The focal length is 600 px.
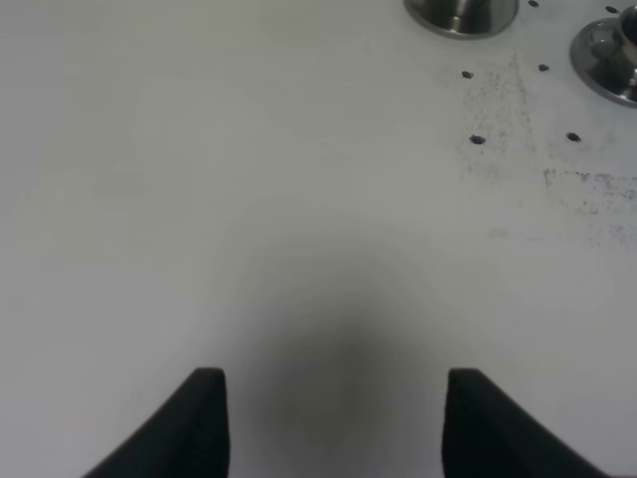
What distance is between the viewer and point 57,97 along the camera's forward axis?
41.4cm

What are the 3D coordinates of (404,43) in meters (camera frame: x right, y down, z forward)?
(0.063, -0.156, 0.475)

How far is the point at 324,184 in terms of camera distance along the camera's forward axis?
1.271 feet

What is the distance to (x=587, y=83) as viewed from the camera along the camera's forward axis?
1.521 ft

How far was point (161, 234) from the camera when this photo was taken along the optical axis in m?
0.357

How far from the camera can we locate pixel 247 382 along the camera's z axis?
1.015 ft

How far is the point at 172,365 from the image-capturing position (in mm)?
311

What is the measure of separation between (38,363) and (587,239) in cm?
32.3

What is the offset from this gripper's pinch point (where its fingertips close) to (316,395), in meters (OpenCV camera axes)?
(-0.007, 0.048, 0.185)

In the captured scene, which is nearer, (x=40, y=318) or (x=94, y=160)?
(x=40, y=318)

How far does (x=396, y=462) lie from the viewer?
293 mm

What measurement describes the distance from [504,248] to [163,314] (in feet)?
0.671

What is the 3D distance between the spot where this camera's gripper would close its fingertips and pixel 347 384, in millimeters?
195

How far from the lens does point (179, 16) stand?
1.551ft

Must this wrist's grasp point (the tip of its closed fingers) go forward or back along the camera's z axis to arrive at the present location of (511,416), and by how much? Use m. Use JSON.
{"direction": "back", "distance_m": 0.024}

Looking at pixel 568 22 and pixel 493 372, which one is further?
pixel 568 22

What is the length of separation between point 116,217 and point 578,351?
27.5cm

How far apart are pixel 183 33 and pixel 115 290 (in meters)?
0.225

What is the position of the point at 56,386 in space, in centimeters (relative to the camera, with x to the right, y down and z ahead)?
(-13.2, 7.1, 30.1)

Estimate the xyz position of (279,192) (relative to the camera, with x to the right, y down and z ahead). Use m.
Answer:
(-0.028, -0.032, 0.381)

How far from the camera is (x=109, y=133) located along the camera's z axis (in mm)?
398

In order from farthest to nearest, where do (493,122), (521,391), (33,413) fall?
(493,122) > (521,391) > (33,413)

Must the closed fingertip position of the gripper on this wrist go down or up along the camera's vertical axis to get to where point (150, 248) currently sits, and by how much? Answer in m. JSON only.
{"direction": "up", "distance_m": 0.027}

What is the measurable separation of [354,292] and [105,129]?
0.653 feet

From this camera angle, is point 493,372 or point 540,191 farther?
point 540,191

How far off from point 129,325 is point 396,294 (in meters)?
0.147

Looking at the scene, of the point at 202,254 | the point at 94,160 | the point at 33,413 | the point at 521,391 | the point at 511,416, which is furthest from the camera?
the point at 94,160
